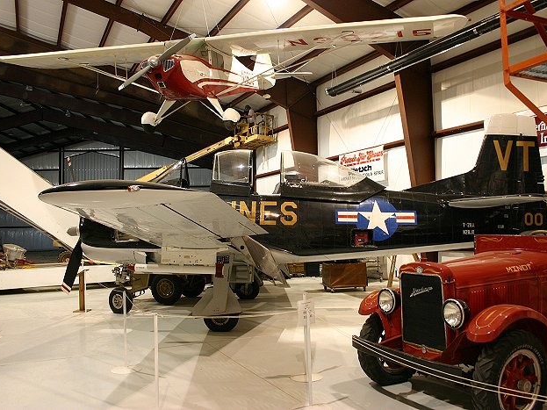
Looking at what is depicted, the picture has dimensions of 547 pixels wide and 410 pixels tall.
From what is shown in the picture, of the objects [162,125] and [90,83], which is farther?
[162,125]

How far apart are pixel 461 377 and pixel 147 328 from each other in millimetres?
5036

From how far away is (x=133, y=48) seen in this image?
938 cm

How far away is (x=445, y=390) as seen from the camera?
369 cm

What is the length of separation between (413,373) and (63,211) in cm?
682

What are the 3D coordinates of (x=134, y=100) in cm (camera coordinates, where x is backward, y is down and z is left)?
(-1907, -458, 608)

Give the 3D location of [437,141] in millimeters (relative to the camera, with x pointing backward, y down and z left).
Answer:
(-11092, -1631, -4238)

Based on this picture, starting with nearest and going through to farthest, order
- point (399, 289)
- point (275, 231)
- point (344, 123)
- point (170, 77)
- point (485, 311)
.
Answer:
point (485, 311) → point (399, 289) → point (275, 231) → point (170, 77) → point (344, 123)

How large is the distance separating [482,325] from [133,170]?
30614mm

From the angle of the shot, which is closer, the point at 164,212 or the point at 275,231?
the point at 164,212

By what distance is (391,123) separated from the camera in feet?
40.8

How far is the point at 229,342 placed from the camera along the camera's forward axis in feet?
18.4

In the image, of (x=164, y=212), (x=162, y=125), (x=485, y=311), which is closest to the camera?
(x=485, y=311)

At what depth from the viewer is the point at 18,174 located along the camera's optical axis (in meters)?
7.82

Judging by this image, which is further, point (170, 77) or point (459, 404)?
point (170, 77)

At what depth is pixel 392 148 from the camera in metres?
12.4

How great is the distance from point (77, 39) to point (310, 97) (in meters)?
8.19

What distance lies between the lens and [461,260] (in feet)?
11.8

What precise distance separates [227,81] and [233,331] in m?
6.33

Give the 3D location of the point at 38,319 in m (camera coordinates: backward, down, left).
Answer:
(-7.40, 1.94, 3.99)

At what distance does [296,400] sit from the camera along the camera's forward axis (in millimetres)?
3576

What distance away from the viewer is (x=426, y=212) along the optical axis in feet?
22.8

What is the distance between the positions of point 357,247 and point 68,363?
423 centimetres
